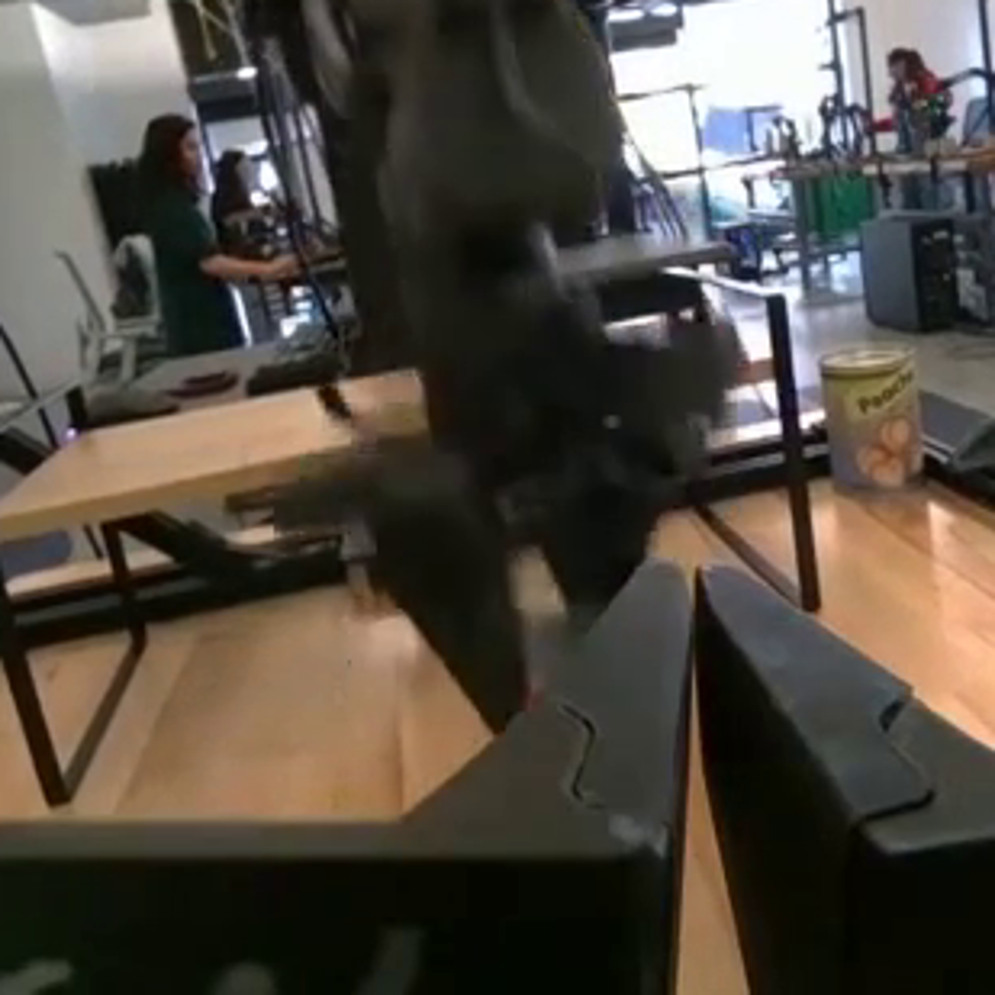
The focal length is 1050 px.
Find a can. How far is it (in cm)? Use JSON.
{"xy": [871, 371], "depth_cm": 71.9}
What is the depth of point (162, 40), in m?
4.71
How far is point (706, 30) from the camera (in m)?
4.91
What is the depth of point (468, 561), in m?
0.32
